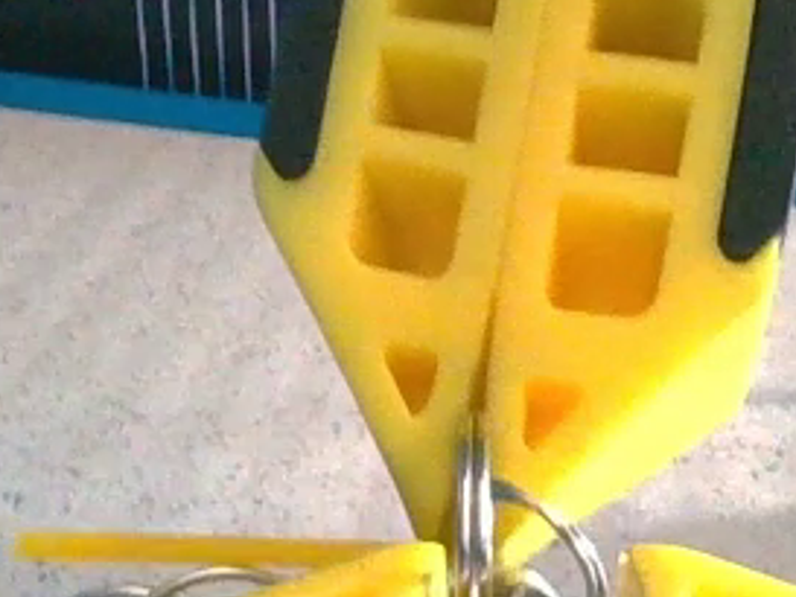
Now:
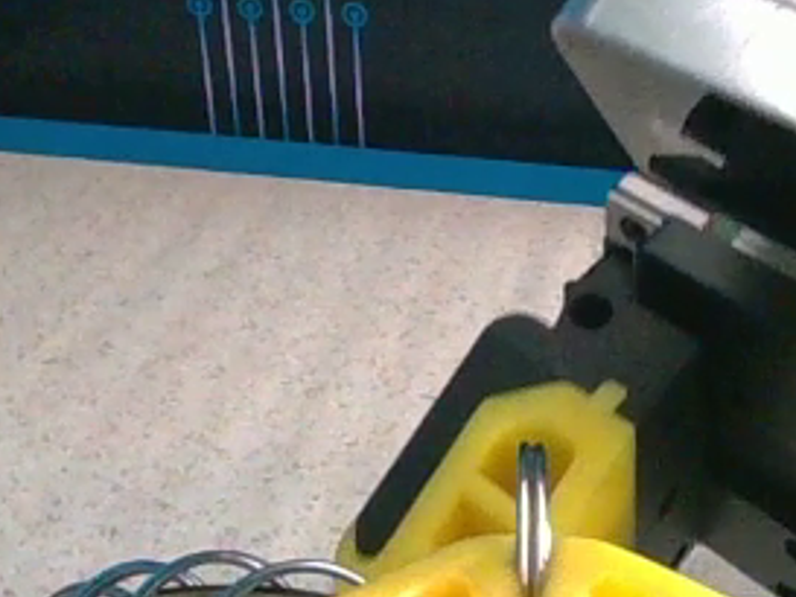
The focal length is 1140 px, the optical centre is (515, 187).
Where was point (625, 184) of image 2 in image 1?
moved
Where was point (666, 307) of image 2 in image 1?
moved
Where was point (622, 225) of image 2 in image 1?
moved
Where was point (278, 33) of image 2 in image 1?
out of view
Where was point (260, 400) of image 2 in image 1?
[184, 364]
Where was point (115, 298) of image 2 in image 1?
[32, 253]
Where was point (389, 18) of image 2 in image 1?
out of view
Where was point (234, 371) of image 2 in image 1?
[157, 333]
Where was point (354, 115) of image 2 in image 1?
hidden
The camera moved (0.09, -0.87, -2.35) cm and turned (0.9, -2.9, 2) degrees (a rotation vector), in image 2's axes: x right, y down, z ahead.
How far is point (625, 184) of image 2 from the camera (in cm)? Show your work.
In image 1: it moved, so can't triangulate
Estimated depth ≈ 16.8 cm
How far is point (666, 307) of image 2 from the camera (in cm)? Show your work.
In image 1: it moved, so can't triangulate
Estimated depth ≈ 15.9 cm
